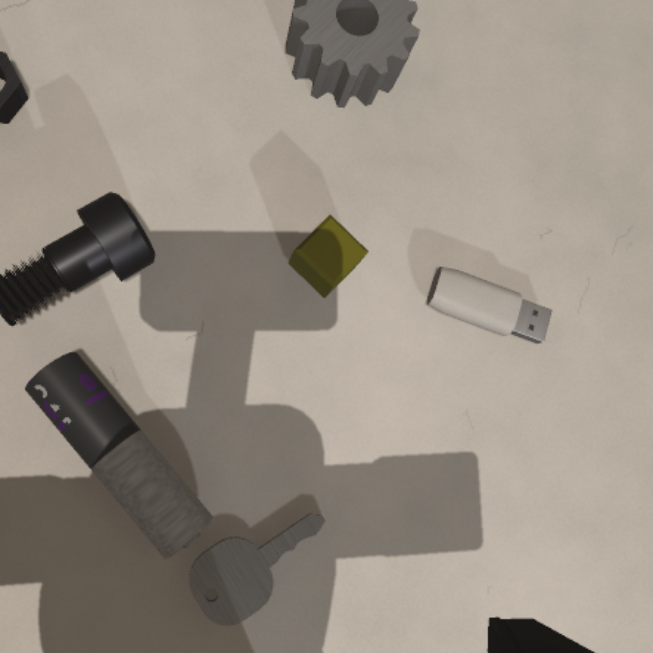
How far must the jaws travel forward to reach the level of the battery at (118,453)?
Answer:
about 0.092 metres
left or right of the jaws: the battery at (118,453)
Answer:
left
What tool-frame translation puts the tip on the USB stick at (487,305)?
Answer:
right by 0.076 metres, up by 0.036 metres, forward by 0.132 metres
Tell me whether the gear at (345,53) is left or right of the end effector.
Answer:
right
